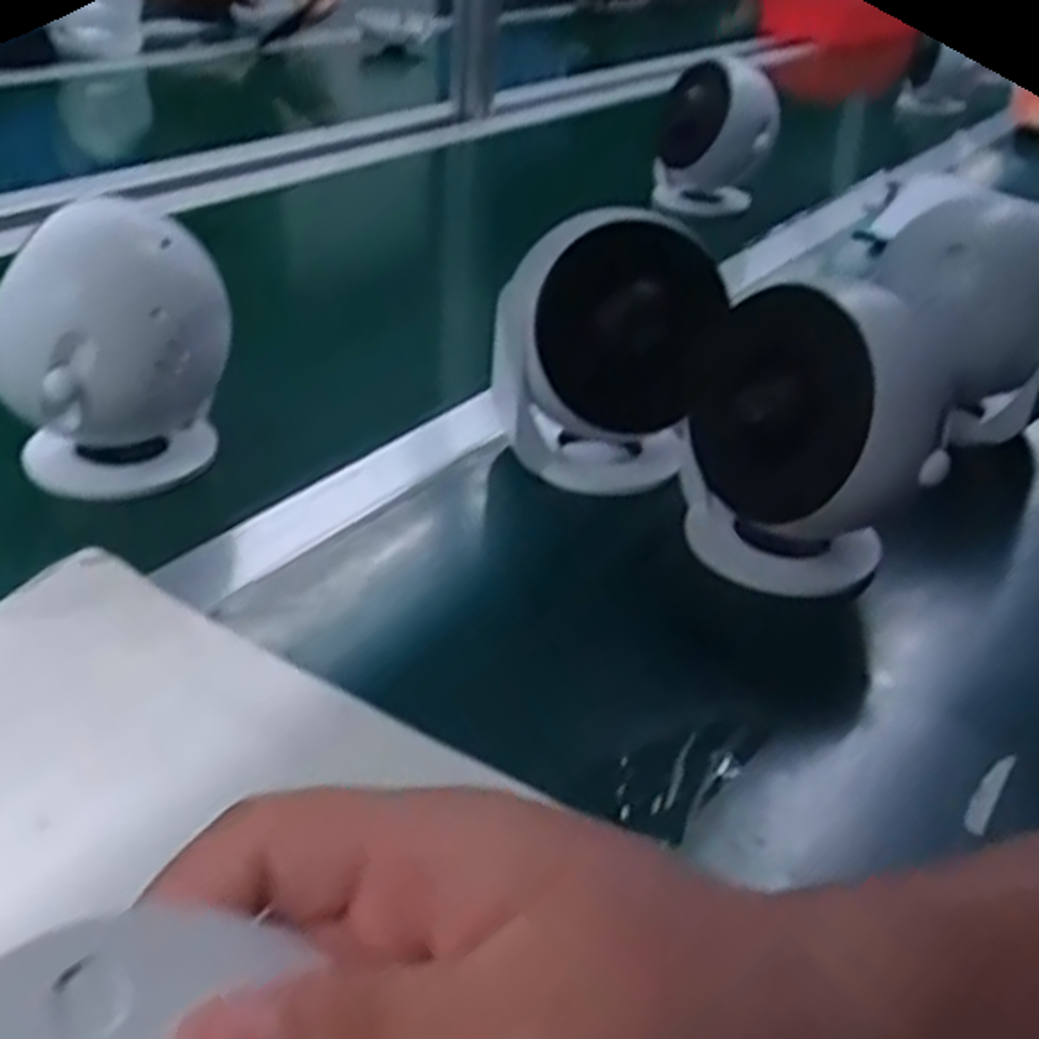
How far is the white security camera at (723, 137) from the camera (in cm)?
100.6
